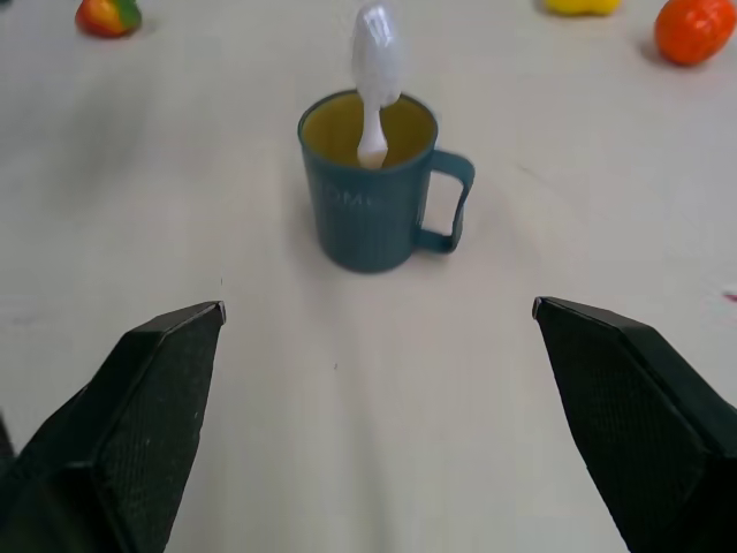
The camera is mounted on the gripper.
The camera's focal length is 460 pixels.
What's the z-distance of point x=228, y=251 from the camera? 32cm
So which is further, point x=249, y=211 or point x=358, y=180? Point x=249, y=211
How far from the camera would you say point x=538, y=319 is? 11cm
Point x=320, y=286 is how far from the camera? 30cm
